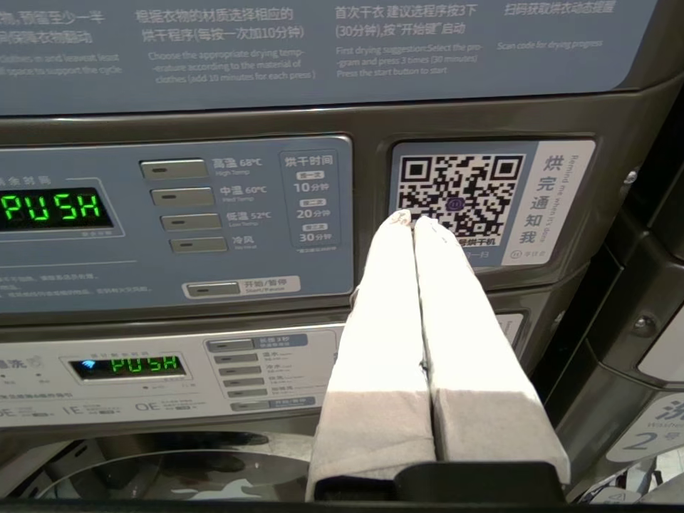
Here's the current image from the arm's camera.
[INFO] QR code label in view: Yes.
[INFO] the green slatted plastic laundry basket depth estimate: Not in frame.
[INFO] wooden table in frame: No.
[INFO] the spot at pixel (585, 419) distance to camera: 0.45 m.
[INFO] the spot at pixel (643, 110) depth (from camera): 0.21 m.
